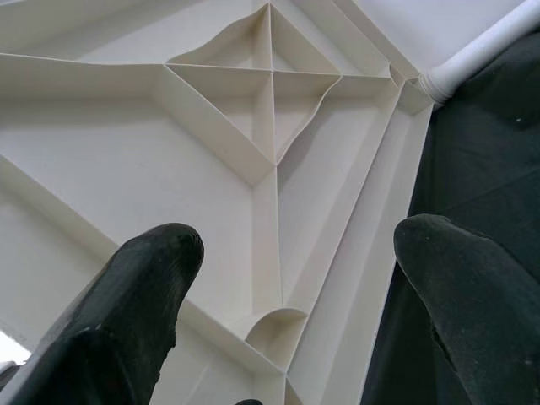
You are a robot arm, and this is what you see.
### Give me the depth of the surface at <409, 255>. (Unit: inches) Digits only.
3.7

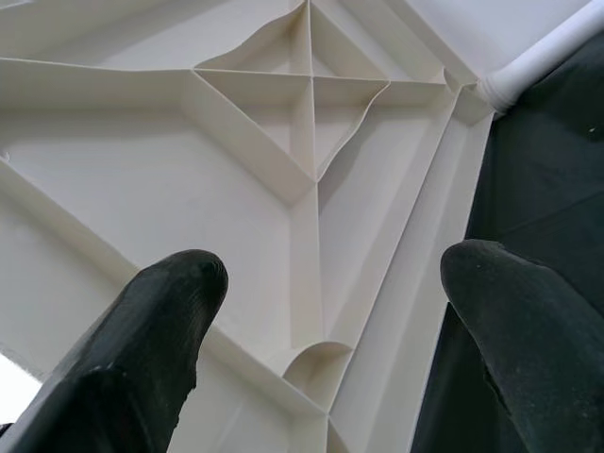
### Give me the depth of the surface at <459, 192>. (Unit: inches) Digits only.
14.1

